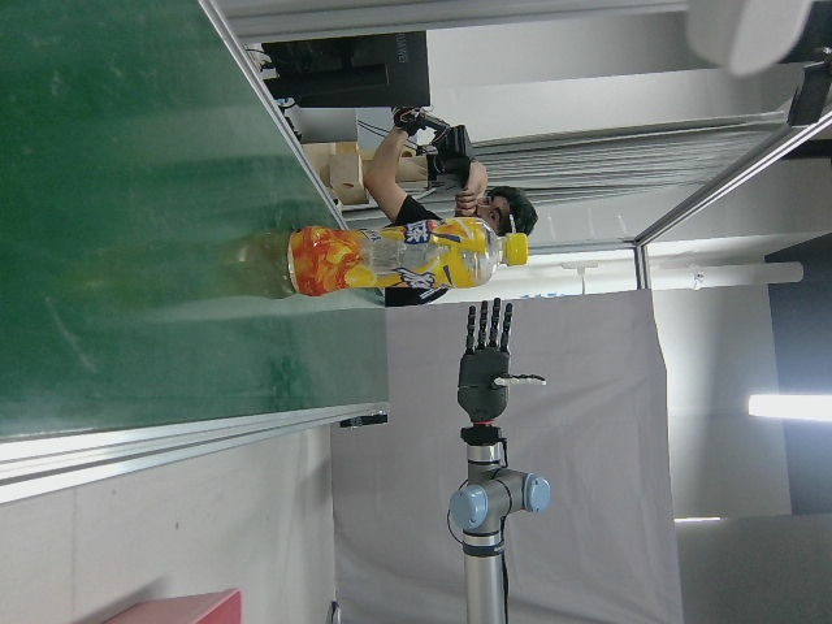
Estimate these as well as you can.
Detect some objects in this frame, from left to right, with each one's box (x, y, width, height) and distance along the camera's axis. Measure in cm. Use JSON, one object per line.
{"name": "black monitor", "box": [263, 31, 167, 77], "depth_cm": 116.5}
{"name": "plastic drink bottle", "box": [287, 217, 241, 79], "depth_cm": 60.0}
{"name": "gray curtain", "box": [332, 291, 350, 333], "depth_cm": 160.5}

